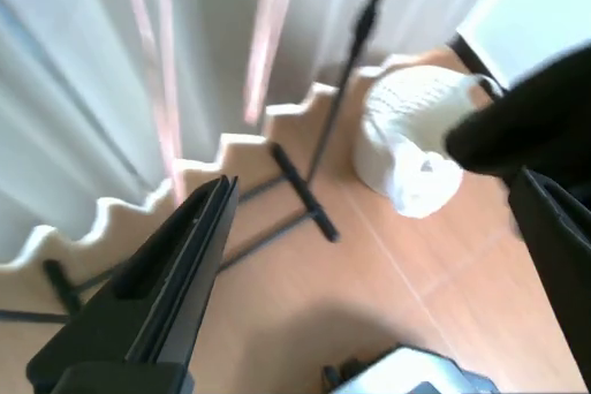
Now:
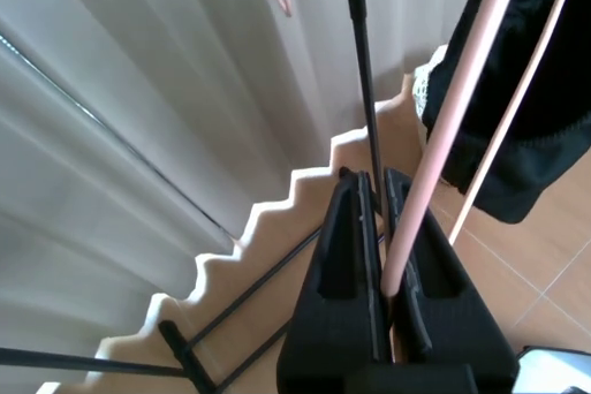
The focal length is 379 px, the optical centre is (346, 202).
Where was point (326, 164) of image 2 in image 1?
[259, 134]
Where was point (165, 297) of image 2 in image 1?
[51, 232]
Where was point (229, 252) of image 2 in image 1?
[140, 203]
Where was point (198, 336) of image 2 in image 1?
[89, 283]
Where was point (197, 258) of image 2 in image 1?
[100, 200]
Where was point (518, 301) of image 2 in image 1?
[398, 300]
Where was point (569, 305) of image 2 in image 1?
[435, 311]
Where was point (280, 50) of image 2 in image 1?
[254, 26]
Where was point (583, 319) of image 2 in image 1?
[442, 323]
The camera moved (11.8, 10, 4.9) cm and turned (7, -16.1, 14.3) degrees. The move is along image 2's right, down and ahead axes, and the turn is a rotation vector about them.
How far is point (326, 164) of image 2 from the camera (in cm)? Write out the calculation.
Match in image 1: (259, 134)
Lens distortion: small
Without the rotation = (259, 134) rotated by (-7, 16.1, -14.3) degrees = (359, 192)
Parallax in x = 359 - 326 = 33 px
Pixels from centre = 359 - 346 = 13 px
Depth = (focal length * move right - pixels from centre * move ahead) / parallax = (379 * 11.8 - 13 * 4.9) / 33 = (4472.2 - 63.7) / 33 = 4408.5 / 33 = 133.6 cm
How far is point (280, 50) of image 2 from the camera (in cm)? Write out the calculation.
Match in image 1: (254, 26)
Lens distortion: small
Without the rotation = (254, 26) rotated by (-7, 16.1, -14.3) degrees = (331, 98)
Parallax in x = 331 - 280 = 51 px
Pixels from centre = 331 - 346 = -15 px
Depth = (focal length * move right - pixels from centre * move ahead) / parallax = (379 * 11.8 - (-15) * 4.9) / 51 = (4472.2 - (-73.5)) / 51 = 4545.7 / 51 = 89.1 cm
